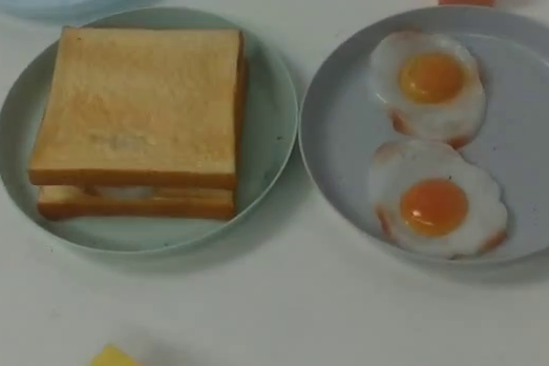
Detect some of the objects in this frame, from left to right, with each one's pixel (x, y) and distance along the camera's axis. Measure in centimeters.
1. toast sandwich: [134, 122], 54.9 cm
2. fried egg: [426, 199], 54.4 cm
3. fried egg: [430, 86], 58.5 cm

